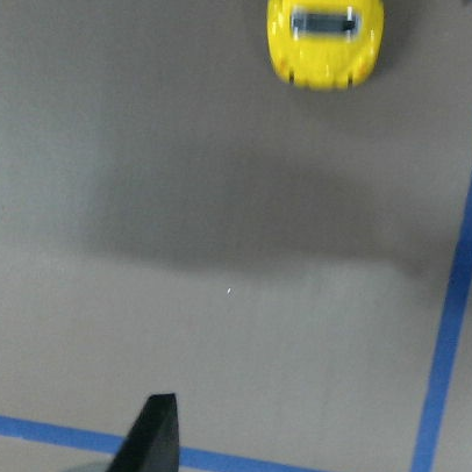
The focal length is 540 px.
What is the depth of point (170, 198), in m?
0.244
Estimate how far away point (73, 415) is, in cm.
25.7
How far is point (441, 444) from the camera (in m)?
0.255
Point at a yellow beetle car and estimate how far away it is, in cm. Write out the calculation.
Pixel: (324, 13)
Edges: (267, 6), (383, 8)
Size in pixels = √((383 − 267)² + (8 − 6)²) = 116 px
Actual size ≈ 4.5 cm
Depth = focal length × actual size / size in pixels = 540 × 4.5 / 116 = 20.9 cm
